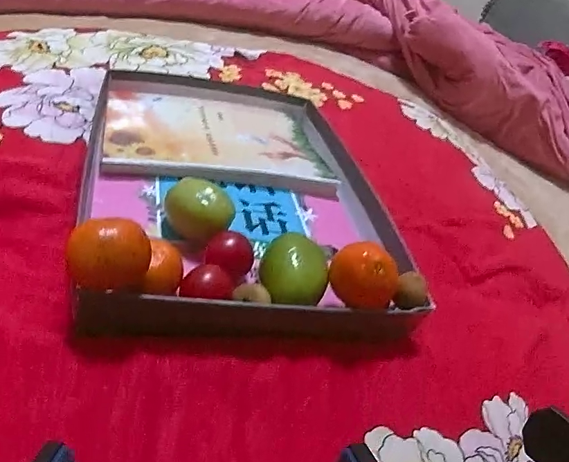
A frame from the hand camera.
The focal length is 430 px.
[request] From where this photo was taken, how far away is the point at (506, 252) (centimeters)?
[reply] ~42.8 centimeters
[request] Find which of the point at (46, 225) and the point at (272, 219) lies farther from the camera.
[reply] The point at (272, 219)
[request] Looking at this photo, what's the depth of the point at (191, 454) (centimeters)?
[reply] ~17.9 centimeters
[request] The point at (508, 357) — depth (centimeters)?
[reply] ~30.9 centimeters
[request] The point at (2, 439) is it farther from camera than the point at (46, 350)? (Y/N)
[reply] N
[request] what's the real distance the point at (272, 219) to the point at (191, 454)
I need it in centimeters.
[reply] ~19.3 centimeters
